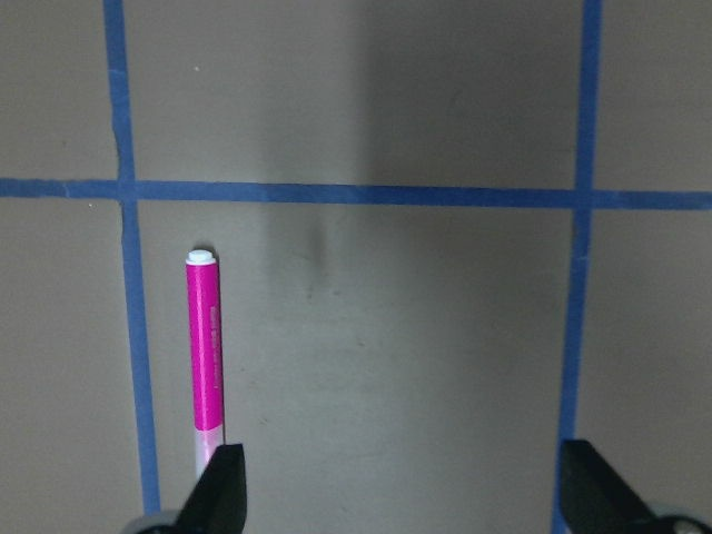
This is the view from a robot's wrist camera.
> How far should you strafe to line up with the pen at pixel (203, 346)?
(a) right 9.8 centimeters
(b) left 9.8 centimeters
b
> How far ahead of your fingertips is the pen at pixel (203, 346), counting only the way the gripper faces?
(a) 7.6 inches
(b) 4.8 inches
b
